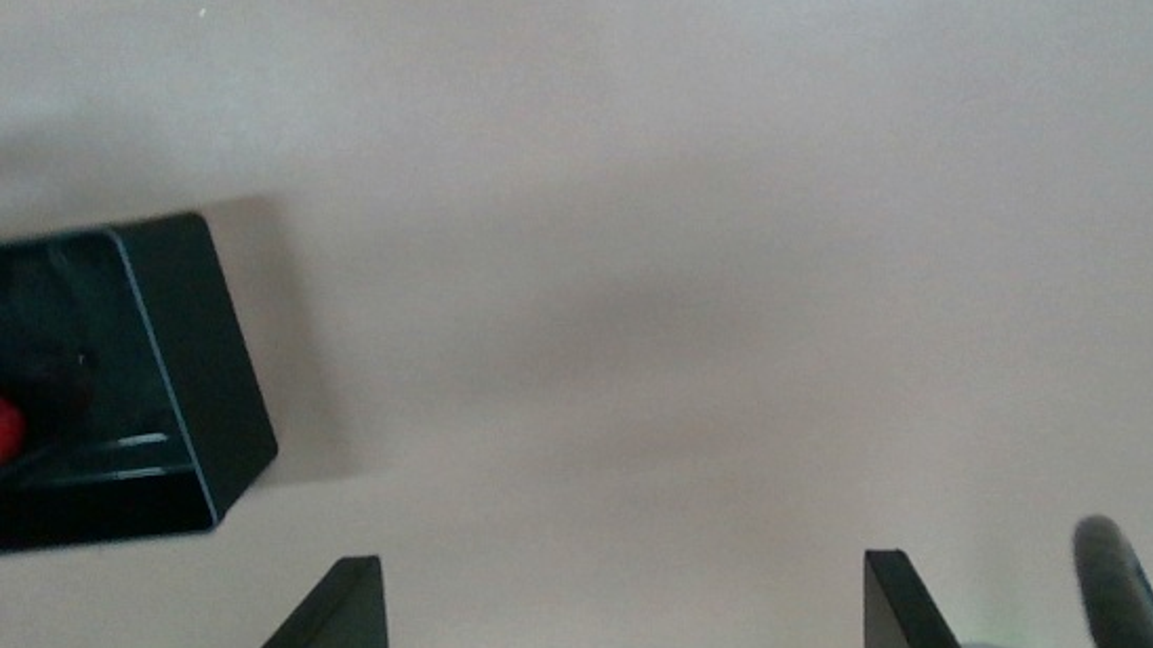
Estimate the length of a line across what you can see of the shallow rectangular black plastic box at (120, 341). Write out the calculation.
Real size ≈ 24.3 cm
Opposite edges: (107, 227), (142, 534)
Apparent size = √((142 - 107)² + (534 - 227)²) = 309 px
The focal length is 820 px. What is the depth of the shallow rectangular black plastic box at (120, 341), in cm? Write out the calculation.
Depth = focal length × real size / apparent size = 820 × 24.3 / 309 = 64.5 cm
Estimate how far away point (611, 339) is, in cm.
64.2
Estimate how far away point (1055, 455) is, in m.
0.631
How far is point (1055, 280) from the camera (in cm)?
59.5
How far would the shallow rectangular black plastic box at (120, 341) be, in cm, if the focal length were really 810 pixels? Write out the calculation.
Depth = focal length × real size / apparent size = 810 × 24.3 / 309 = 63.7 cm
